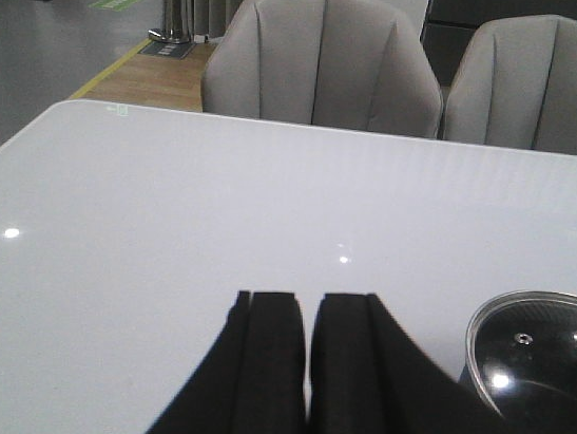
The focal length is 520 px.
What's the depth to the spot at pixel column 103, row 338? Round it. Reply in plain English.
The spot at pixel column 103, row 338 lies at roughly 44cm from the camera.
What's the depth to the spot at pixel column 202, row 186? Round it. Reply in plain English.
The spot at pixel column 202, row 186 lies at roughly 67cm from the camera.
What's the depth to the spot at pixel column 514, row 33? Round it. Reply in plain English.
The spot at pixel column 514, row 33 lies at roughly 108cm from the camera.
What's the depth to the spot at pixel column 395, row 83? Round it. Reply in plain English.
The spot at pixel column 395, row 83 lies at roughly 105cm from the camera.
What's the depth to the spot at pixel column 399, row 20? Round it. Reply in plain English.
The spot at pixel column 399, row 20 lies at roughly 107cm from the camera.
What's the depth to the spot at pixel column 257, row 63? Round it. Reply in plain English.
The spot at pixel column 257, row 63 lies at roughly 106cm from the camera.
